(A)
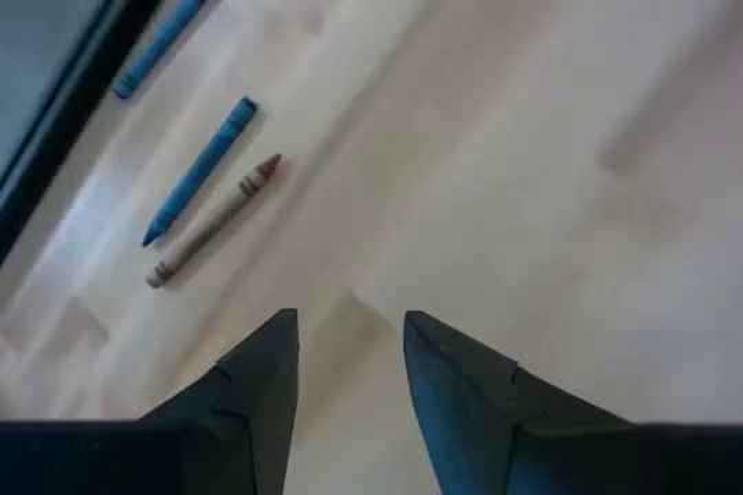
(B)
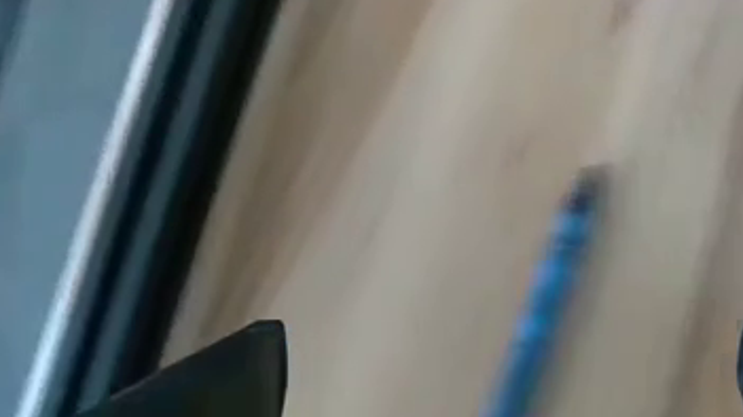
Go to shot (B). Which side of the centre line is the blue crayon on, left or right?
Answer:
Right.
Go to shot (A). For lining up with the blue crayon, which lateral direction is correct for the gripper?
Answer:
Left.
